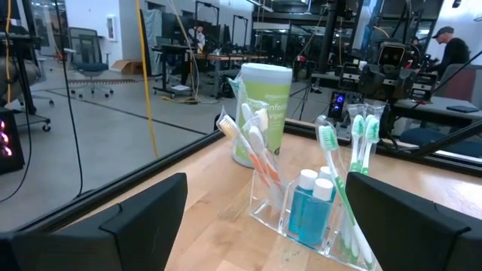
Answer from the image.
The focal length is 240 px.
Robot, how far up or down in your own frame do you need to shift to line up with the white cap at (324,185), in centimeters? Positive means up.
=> -10.3
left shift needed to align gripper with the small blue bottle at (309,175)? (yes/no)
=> no
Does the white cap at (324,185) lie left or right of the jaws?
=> right
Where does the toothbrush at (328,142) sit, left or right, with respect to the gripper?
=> right
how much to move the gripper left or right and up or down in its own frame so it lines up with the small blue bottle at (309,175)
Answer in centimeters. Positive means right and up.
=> [7.6, -10.2]
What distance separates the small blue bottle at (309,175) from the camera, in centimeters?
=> 32.2
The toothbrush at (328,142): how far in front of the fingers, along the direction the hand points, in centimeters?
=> 17.4
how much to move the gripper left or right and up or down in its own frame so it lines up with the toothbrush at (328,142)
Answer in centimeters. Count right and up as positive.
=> [9.1, -4.9]
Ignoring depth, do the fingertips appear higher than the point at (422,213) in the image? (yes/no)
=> yes
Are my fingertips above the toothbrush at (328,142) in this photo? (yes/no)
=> no
